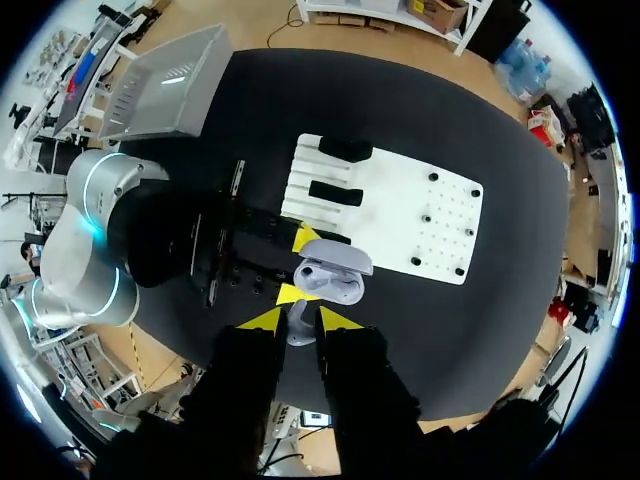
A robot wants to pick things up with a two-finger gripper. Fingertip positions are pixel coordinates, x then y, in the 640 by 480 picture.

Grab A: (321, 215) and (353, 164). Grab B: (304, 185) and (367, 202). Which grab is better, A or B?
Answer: B

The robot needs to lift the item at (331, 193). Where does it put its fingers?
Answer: [[306, 187], [365, 202]]

